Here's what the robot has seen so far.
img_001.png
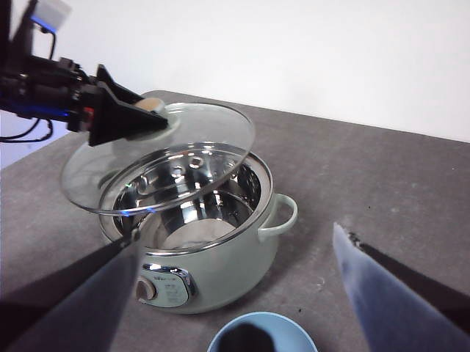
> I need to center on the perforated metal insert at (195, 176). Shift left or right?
Left
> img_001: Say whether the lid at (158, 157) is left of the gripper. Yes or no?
Yes
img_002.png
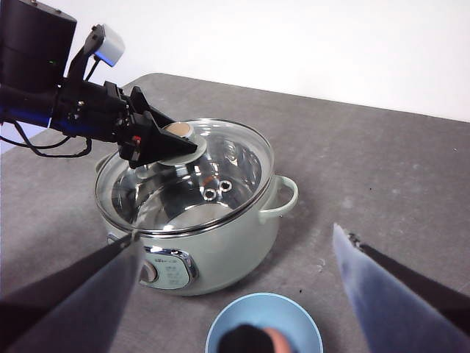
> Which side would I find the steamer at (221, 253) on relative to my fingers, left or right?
Left
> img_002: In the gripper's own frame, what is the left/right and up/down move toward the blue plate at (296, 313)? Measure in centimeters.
6.3 centimetres right; 20.5 centimetres down
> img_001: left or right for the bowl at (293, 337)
Right
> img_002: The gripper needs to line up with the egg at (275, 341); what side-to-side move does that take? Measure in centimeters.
4.0 centimetres right
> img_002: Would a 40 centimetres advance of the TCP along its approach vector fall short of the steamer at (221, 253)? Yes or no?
No
